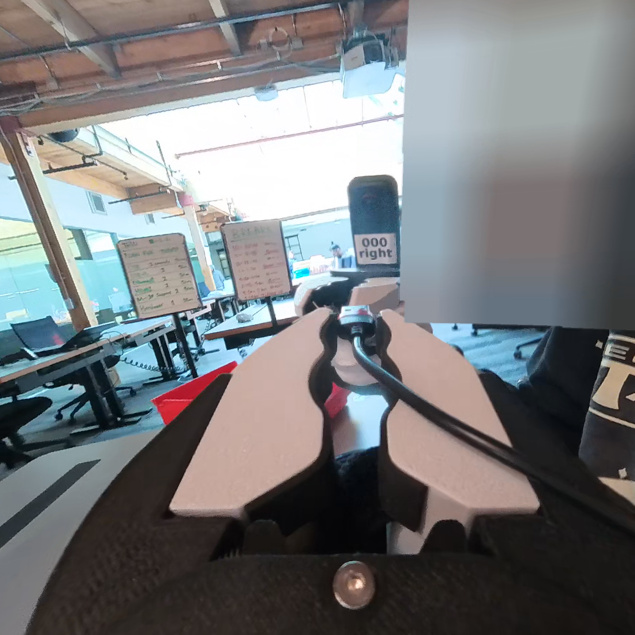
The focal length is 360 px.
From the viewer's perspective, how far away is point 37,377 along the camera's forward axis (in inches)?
89.76

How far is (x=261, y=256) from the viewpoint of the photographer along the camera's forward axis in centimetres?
158.5

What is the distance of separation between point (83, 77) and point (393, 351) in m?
5.263

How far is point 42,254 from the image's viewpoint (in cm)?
540.6

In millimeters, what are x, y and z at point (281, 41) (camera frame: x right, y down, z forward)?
(-317, -2806, 3929)

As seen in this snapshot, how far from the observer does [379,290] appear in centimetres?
23.2

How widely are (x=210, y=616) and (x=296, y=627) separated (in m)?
0.011

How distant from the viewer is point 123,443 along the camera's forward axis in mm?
762

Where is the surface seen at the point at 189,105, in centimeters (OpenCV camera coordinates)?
(-131.6, -223.5, 416.0)

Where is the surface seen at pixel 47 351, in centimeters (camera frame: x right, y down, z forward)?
(-174.9, 24.9, 257.3)

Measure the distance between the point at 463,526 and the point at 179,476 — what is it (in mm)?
53

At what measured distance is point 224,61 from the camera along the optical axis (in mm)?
3971

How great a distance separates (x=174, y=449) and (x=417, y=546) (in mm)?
302

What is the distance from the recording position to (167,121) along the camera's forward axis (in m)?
5.166

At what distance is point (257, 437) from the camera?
7.7 centimetres

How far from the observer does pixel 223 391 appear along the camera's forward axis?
91mm
